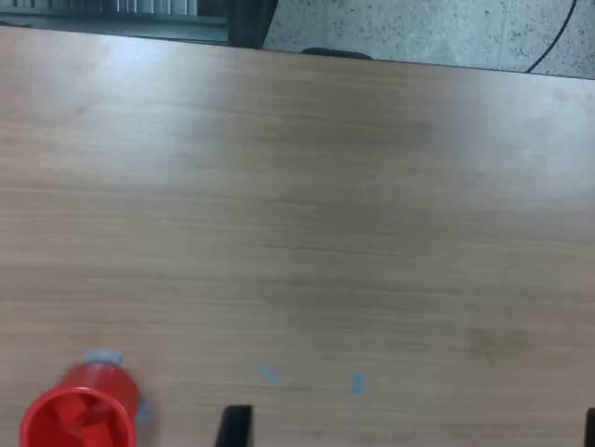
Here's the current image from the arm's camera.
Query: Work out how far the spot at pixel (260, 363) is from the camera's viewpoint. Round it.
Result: 57 centimeters
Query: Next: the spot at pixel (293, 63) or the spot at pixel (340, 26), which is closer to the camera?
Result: the spot at pixel (293, 63)
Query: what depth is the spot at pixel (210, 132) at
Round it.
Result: 53 centimeters
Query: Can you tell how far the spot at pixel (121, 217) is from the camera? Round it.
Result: 53 centimeters
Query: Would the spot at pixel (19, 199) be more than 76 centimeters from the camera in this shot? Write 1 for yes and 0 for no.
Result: 0
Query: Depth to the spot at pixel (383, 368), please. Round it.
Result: 59 centimeters
